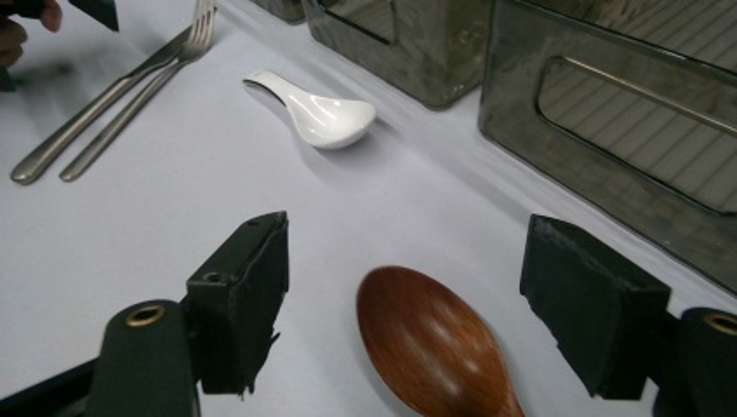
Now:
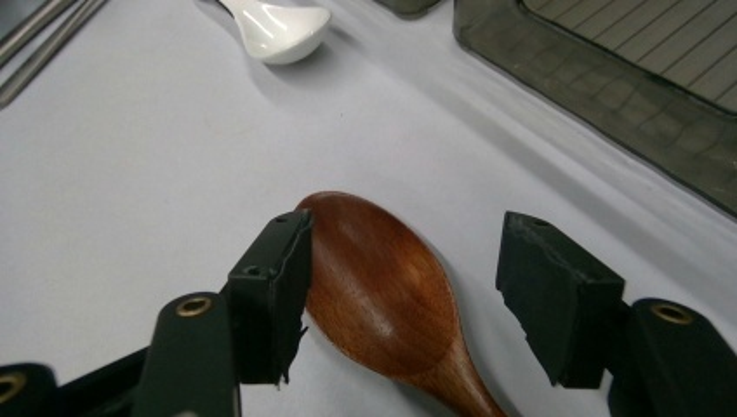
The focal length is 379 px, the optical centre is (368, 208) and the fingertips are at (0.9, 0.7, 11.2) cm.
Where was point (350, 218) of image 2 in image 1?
[408, 288]
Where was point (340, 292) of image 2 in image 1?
[402, 353]
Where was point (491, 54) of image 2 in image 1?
[511, 145]
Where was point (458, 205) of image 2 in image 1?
[494, 276]
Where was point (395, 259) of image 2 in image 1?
[447, 323]
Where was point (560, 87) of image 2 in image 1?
[572, 176]
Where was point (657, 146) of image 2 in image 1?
[657, 228]
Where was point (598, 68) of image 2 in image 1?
[600, 162]
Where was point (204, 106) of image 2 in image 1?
[261, 183]
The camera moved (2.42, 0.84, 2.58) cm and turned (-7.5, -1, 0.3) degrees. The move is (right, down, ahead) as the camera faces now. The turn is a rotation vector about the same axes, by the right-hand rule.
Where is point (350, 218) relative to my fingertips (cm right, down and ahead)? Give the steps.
Same point in image 1: (408, 288)
Lens distortion: small
Corrected for the turn = (408, 288) rotated by (7.5, 1, -0.3) degrees = (414, 237)
Disparity in x = 414 − 350 = 64 px
Pixels from centre = 414 − 368 = 46 px
Depth = (focal length × move right − pixels from centre × move ahead) ÷ disparity = (379 × 2.42 − 46 × 2.58) ÷ 64 = (917.18 − 118.68) ÷ 64 = 798.5 ÷ 64 = 12.5 cm
Right of the camera = (x − centre x) × depth ÷ focal length = (350 − 368) × 12.5 ÷ 379 = -0.6 cm
Down from the camera = (y − centre y) × depth ÷ focal length = (218 − 208) × 12.5 ÷ 379 = 0.3 cm
Offset = (right, down, depth) − fingertips = (-0.6, 0.3, 12.5) − (0.9, 0.7, 11.2) = (-1.5, -0.4, 1.3) cm
Between the fingers? maybe
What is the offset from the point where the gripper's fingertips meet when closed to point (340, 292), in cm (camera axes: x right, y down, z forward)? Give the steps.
Same point in image 1: (402, 353)
Lens distortion: small
Corrected for the turn = (402, 353) rotated by (7.5, 1, -0.3) degrees = (408, 299)
Disparity in x = 408 − 340 = 68 px
Pixels from centre = 408 − 368 = 40 px
Depth = (focal length × move right − pixels from centre × move ahead) ÷ disparity = (379 × 2.42 − 40 × 2.58) ÷ 68 = (917.18 − 103.2) ÷ 68 = 813.98 ÷ 68 = 12.0 cm
Right of the camera = (x − centre x) × depth ÷ focal length = (340 − 368) × 12.0 ÷ 379 = -0.9 cm
Down from the camera = (y − centre y) × depth ÷ focal length = (292 − 208) × 12.0 ÷ 379 = 2.7 cm
Offset = (right, down, depth) − fingertips = (-0.9, 2.7, 12.0) − (0.9, 0.7, 11.2) = (-1.8, 2.0, 0.8) cm
Between the fingers? no
